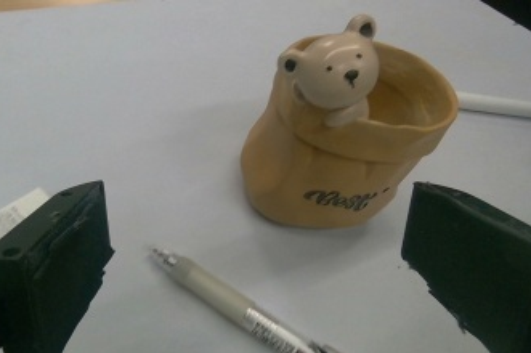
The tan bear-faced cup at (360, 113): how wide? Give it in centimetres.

7.4 centimetres

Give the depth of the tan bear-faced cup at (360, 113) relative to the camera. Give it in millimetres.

131 millimetres

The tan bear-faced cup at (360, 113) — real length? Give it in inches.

4.1 inches

